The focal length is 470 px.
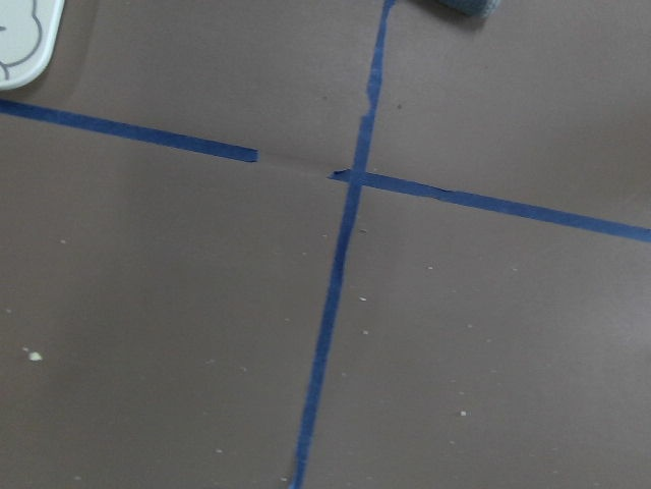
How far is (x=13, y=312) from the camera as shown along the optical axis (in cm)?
31.6

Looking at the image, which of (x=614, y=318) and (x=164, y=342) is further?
(x=614, y=318)

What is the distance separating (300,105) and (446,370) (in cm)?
22.0

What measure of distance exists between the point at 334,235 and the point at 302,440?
0.146 meters

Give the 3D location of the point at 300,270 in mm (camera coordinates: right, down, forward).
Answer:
(-18, 20, 336)

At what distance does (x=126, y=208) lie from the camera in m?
0.327

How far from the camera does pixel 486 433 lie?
342 millimetres

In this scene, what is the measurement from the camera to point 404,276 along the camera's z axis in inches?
13.50

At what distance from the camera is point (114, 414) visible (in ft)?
1.047

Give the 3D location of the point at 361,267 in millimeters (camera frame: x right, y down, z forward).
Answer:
(26, 18, 340)

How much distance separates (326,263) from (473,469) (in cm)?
18.4

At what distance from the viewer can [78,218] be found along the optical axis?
12.72 inches

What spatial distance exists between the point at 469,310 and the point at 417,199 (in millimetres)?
90

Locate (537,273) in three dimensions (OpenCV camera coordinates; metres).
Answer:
(0.159, 0.023, 0.352)

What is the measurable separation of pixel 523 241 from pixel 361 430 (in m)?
0.183

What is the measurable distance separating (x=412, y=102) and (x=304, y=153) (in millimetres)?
90

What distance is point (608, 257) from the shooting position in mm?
358

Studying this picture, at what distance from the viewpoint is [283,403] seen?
33.0cm

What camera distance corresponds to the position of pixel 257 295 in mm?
332

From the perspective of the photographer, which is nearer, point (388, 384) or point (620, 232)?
point (388, 384)

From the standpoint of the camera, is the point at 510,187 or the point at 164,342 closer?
the point at 164,342
